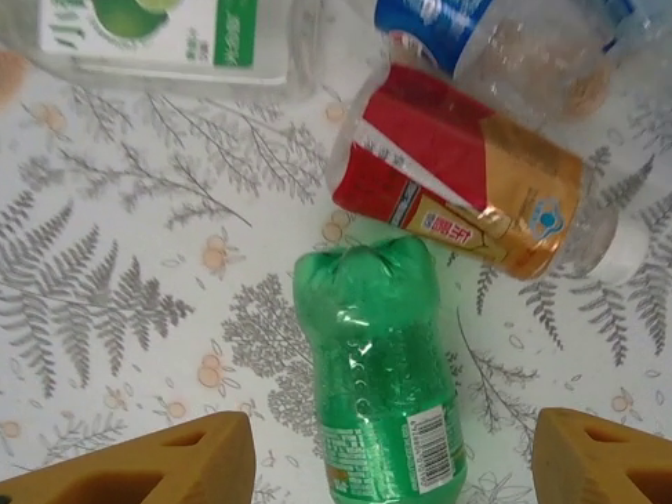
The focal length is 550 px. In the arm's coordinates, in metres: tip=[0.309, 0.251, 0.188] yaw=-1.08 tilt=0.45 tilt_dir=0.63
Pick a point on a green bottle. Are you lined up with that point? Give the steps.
Green bottle: at (374, 365)
Going straight down, the gripper lands at: (412, 320)
Offset right in the picture: about -0.015 m
Offset up in the picture: about -0.017 m
Picture right, in the arm's axes = (cos(yaw), sin(yaw)) = (cos(-1.08), sin(-1.08)) = (0.471, -0.882)
Picture up, in the arm's axes = (-sin(yaw), cos(yaw)) = (0.882, 0.471)
Move = offset right * picture right + offset up * picture up = -0.015 * (0.471, -0.882) + (-0.017) * (0.882, 0.471) = (-0.022, 0.005) m
New position = tip + move = (0.309, 0.251) + (-0.022, 0.005) = (0.287, 0.256) m
Distance to move = sqrt((-0.022)^2 + 0.005^2) = 0.023 m
Lined up (within 0.02 m)? 0.023 >= 0.02, so no
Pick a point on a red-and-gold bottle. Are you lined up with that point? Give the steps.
Red-and-gold bottle: at (472, 178)
Going straight down, the gripper lands at: (412, 320)
Offset right in the picture: about 0.023 m
Offset up in the picture: about 0.055 m
Picture right, in the arm's axes = (cos(yaw), sin(yaw)) = (cos(-1.08), sin(-1.08)) = (0.471, -0.882)
Picture up, in the arm's axes = (-sin(yaw), cos(yaw)) = (0.882, 0.471)
Move = offset right * picture right + offset up * picture up = 0.023 * (0.471, -0.882) + 0.055 * (0.882, 0.471) = (0.059, 0.006) m
New position = tip + move = (0.309, 0.251) + (0.059, 0.006) = (0.368, 0.257) m
Distance to move = sqrt(0.059^2 + 0.006^2) = 0.059 m
Lined up (within 0.02 m)? 0.059 >= 0.02, so no
